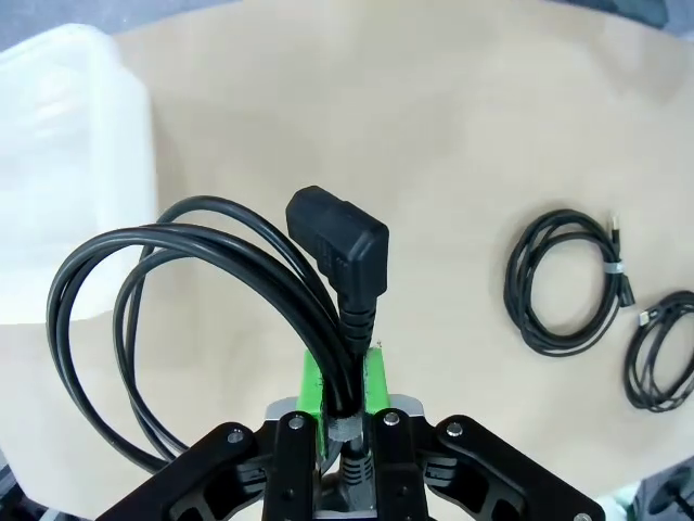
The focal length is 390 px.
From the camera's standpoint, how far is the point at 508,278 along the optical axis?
1.065 feet

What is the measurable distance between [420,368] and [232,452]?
28.2cm

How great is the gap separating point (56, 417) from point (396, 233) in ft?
1.491

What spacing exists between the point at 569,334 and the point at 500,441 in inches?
12.35

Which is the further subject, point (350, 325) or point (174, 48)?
point (174, 48)

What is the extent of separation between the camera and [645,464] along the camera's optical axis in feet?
1.286

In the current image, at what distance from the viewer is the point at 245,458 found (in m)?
0.092

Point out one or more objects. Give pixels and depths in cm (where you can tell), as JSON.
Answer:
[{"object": "angled plug", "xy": [338, 251], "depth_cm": 11.0}, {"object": "black power cord", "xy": [206, 244]}]

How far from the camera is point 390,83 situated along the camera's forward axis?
0.996ft

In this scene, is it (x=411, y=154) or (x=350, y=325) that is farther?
(x=411, y=154)

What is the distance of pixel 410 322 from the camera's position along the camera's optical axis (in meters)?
0.344

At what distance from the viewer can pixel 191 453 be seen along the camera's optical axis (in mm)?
89

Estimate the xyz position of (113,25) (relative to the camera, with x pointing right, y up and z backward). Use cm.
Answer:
(-23.8, 24.6, -29.5)

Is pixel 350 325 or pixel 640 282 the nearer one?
pixel 350 325

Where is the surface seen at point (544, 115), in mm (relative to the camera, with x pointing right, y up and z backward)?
(180, 137, -308)

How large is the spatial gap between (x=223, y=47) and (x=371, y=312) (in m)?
0.293

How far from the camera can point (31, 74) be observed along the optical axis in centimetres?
22.6

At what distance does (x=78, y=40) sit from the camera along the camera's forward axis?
0.650ft
